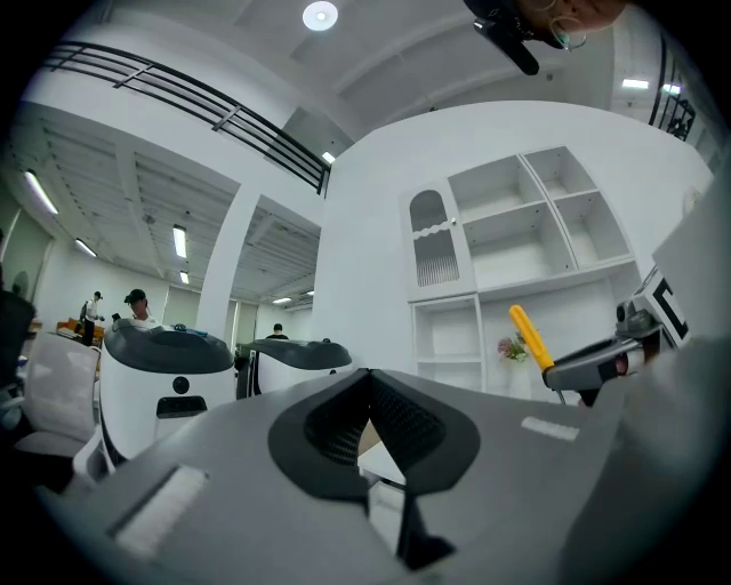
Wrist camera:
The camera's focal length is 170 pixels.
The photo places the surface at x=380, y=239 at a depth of 1.3 m.
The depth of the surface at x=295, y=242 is 2.6 m.
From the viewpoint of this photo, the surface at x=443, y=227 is 0.7 m away.
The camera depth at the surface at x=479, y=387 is 0.7 m.
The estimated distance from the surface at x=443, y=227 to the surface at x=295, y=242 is 2.4 m.
